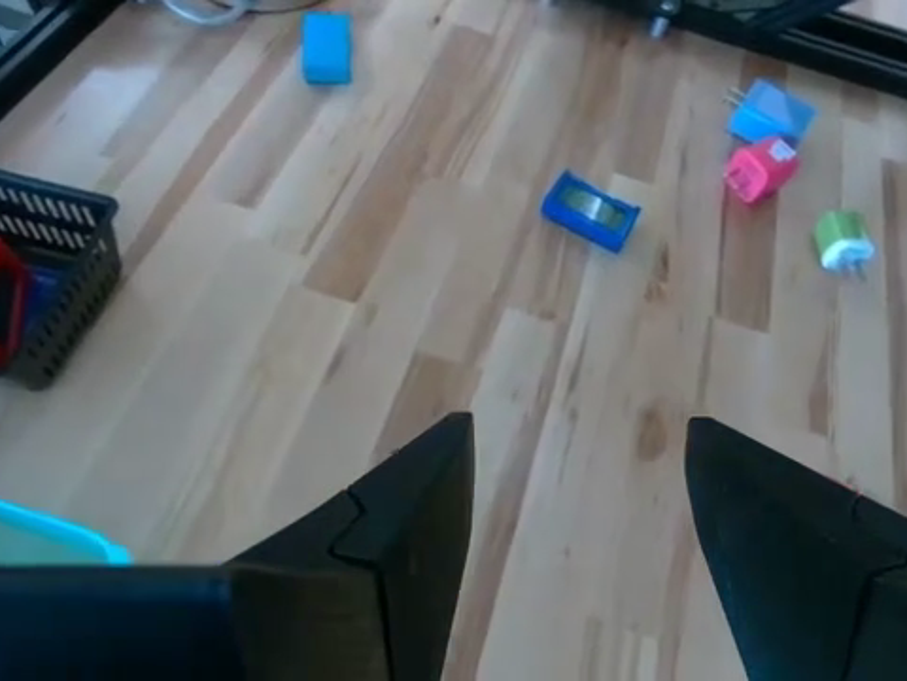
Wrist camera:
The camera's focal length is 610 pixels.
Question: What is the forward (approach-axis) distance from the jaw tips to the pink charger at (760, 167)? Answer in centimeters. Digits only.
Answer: 37.3

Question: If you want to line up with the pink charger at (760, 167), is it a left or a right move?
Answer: right

